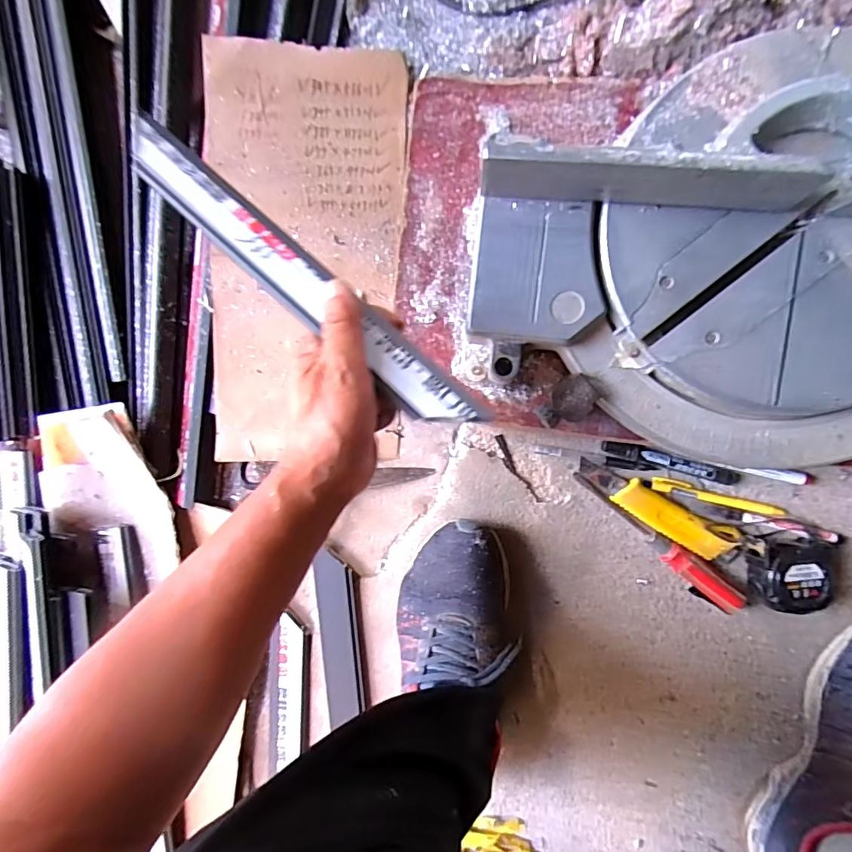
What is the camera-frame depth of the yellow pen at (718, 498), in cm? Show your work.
Edge pixels: (649, 481), (788, 513)
Physical size across the view ≈ 14.2 cm
Size in the image = √((788 − 649)² + (513 − 481)²) = 143 px
Focal length ≈ 490 px
Distance from the camera = focal length × physical size ÷ size in the image = 490 × 14.2 ÷ 143 = 48.7 cm
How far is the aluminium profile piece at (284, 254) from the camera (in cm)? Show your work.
Edge pixels: (133, 119), (481, 421)
Physical size across the view ≈ 32.8 cm
Size in the image = √((481 − 133)² + (421 − 119)²) = 461 px
Distance from the camera = focal length × physical size ÷ size in the image = 490 × 32.8 ÷ 461 = 34.9 cm
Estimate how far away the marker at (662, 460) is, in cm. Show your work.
Edge pixels: (602, 451), (740, 474)
Physical size across the view ≈ 13.8 cm
Size in the image = √((740 − 602)² + (474 − 451)²) = 140 px
Distance from the camera = focal length × physical size ÷ size in the image = 490 × 13.8 ÷ 140 = 48.3 cm
